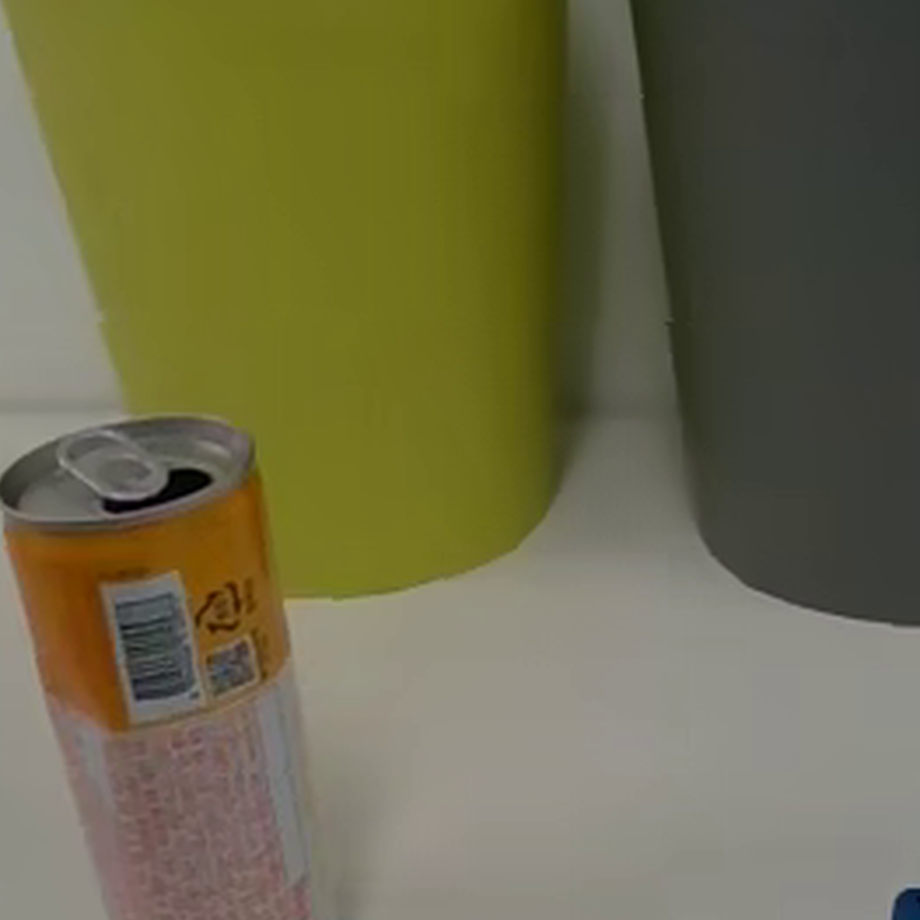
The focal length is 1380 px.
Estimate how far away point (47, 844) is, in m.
0.386
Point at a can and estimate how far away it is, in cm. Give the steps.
Position in the image: (180, 722)
Opposite edges: (61, 750), (298, 706)
Span in the image = √((298 − 61)² + (750 − 706)²) = 241 px
Actual span ≈ 4.9 cm
Distance from the camera = focal length × actual span ÷ span in the image = 1380 × 4.9 ÷ 241 = 28.1 cm
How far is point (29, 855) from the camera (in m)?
0.382
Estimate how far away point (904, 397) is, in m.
0.394
